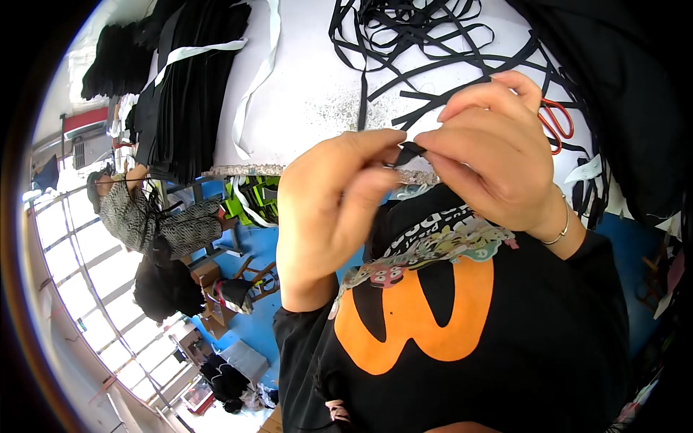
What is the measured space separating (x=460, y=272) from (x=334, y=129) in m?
0.397

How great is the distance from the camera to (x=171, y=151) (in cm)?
41.9

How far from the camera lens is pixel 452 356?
138mm

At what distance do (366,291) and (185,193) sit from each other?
2.672 metres

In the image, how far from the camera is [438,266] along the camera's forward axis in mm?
177

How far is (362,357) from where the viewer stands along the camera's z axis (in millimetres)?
171

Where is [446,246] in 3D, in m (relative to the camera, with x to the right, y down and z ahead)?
(0.079, 0.028, 0.199)

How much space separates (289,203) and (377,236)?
0.855 feet

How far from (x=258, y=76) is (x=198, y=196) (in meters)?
1.876

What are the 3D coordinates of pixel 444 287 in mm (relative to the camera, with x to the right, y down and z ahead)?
(66, 58, 166)

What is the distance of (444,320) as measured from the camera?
155 mm

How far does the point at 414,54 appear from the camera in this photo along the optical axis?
34.4 centimetres

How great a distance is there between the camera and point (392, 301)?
182mm

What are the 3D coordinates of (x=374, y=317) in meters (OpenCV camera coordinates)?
(0.010, 0.089, 0.183)

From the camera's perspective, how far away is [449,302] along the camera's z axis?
6.30 inches

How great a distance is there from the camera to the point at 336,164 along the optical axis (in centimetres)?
11.8
